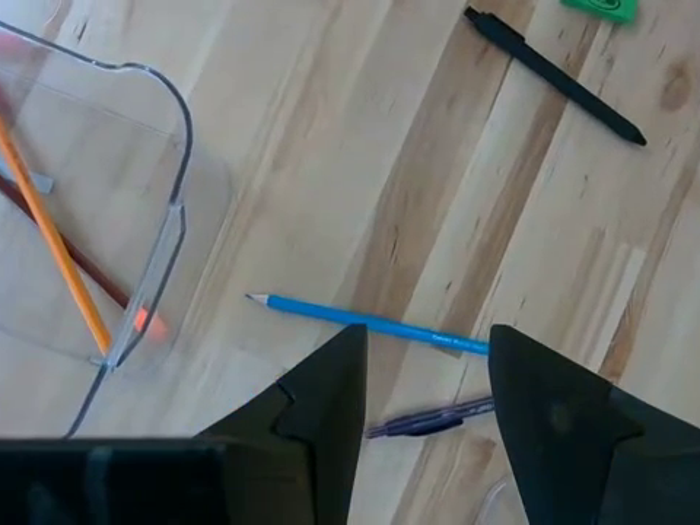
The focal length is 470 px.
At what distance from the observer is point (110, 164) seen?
30.9 centimetres

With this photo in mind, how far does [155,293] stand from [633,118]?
1.091ft

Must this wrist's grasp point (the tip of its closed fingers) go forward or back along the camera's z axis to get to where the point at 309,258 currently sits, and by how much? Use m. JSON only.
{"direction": "forward", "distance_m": 0.196}

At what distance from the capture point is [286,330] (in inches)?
11.94

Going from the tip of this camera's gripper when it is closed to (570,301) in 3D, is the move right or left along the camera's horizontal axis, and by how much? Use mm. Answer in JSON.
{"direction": "right", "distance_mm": 125}

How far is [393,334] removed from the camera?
0.975ft

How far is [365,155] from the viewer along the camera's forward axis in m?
0.305

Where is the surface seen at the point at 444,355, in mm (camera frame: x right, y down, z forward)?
(61, 60, 300)

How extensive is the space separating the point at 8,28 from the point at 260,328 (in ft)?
0.800

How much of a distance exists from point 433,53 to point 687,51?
0.175 metres

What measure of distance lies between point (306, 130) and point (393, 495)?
0.786 feet

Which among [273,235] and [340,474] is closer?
[340,474]

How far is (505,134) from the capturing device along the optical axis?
0.303 metres

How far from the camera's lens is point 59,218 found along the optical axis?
309mm

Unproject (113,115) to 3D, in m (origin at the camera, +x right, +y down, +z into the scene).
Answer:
(-0.148, -0.092, 0.310)

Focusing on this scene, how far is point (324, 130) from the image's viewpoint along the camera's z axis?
30.6cm

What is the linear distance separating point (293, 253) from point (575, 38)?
23.5 cm

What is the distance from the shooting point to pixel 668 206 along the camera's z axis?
298 mm

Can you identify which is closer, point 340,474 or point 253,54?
point 340,474

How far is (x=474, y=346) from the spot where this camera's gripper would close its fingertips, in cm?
19.9

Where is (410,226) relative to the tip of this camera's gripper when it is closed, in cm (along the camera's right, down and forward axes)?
(1.9, -4.3, 19.5)

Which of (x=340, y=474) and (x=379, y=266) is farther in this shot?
(x=379, y=266)

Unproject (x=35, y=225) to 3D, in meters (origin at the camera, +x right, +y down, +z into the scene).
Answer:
(-0.194, -0.023, 0.309)

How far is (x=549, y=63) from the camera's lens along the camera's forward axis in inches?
11.72

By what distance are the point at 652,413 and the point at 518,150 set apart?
10.52 inches
